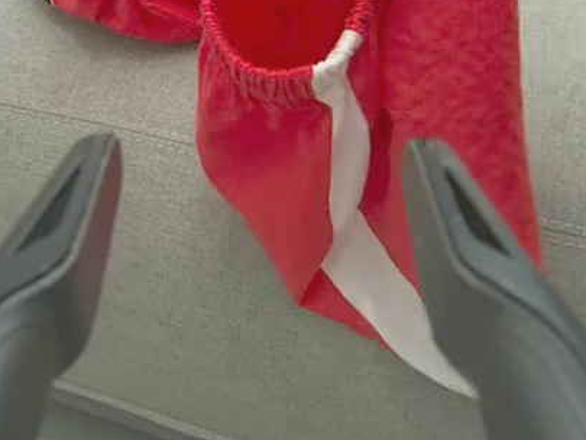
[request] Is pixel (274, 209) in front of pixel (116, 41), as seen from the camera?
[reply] yes
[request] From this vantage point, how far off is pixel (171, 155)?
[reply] Pixel (171, 155) sits about 38.5 centimeters away.
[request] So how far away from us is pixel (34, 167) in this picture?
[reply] That's 40.4 centimeters.
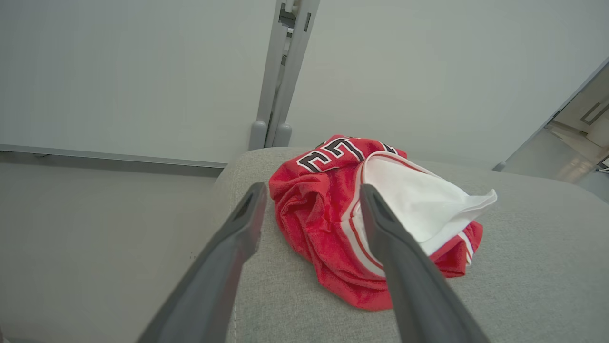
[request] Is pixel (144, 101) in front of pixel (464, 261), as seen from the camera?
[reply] no
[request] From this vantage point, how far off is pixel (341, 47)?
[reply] Pixel (341, 47) sits about 53.7 centimeters away.
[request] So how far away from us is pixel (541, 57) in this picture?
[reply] That's 64.7 centimeters.
